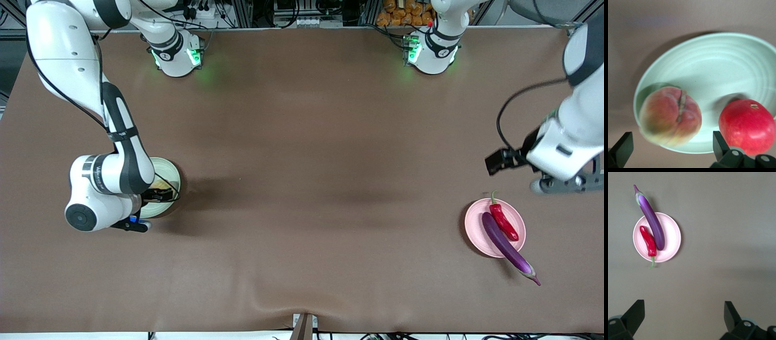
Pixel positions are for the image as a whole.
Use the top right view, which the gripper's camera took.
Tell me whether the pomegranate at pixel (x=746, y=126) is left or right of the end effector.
right
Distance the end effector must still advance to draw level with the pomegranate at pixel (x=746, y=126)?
0.009 meters
